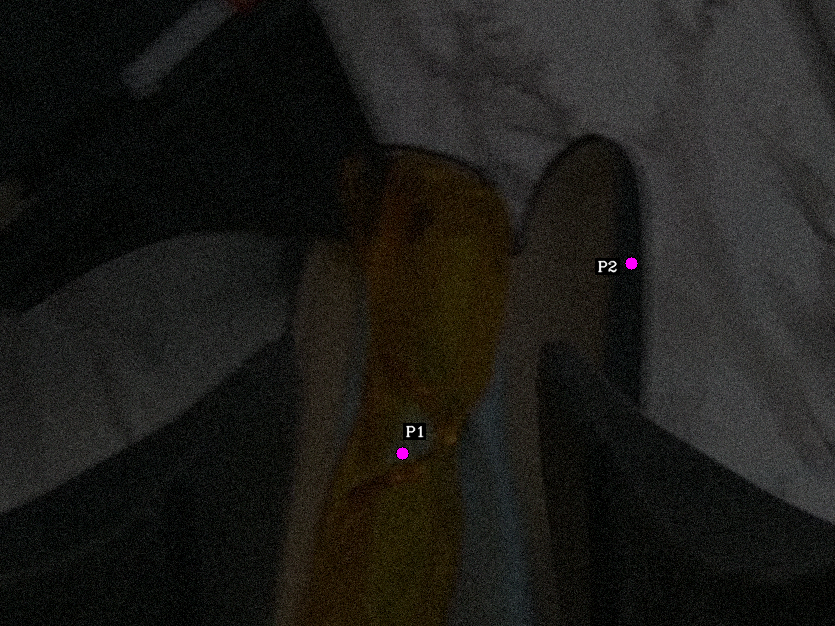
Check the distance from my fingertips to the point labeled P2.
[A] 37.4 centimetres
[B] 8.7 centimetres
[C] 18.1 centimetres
B
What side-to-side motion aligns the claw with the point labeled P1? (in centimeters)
left by 0.7 centimetres
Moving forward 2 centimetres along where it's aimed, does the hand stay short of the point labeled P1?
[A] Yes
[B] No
A
